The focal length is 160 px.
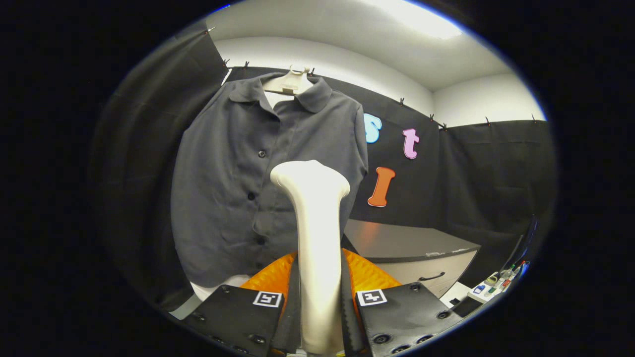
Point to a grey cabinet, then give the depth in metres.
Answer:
(421,248), 0.367 metres

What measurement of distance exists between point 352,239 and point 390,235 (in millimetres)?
176

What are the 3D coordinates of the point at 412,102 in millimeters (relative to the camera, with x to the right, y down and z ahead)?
(1444, -1507, 1984)

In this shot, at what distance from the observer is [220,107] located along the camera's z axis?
0.30m

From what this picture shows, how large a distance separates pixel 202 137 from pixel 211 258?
1.040 ft

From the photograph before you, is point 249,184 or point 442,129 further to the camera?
point 442,129

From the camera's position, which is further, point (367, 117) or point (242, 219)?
point (367, 117)

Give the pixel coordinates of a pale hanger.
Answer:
(289, 84)

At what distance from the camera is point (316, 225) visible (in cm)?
12.1

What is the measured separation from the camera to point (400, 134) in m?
1.17

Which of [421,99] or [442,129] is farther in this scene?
[421,99]

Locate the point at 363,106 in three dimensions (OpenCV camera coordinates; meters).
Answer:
(0.332, -0.713, 1.125)

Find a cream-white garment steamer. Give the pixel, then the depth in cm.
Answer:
(317, 237), 11.5 cm

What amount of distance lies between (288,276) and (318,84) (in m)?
0.44

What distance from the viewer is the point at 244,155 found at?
12.19 inches

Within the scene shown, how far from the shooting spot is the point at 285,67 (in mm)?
1096

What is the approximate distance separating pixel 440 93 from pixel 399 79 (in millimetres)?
909

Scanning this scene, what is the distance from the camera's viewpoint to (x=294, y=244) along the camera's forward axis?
32.2 centimetres

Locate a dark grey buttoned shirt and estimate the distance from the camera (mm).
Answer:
[233,184], 303 mm

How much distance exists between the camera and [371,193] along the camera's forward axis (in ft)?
3.71

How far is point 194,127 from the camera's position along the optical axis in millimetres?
265
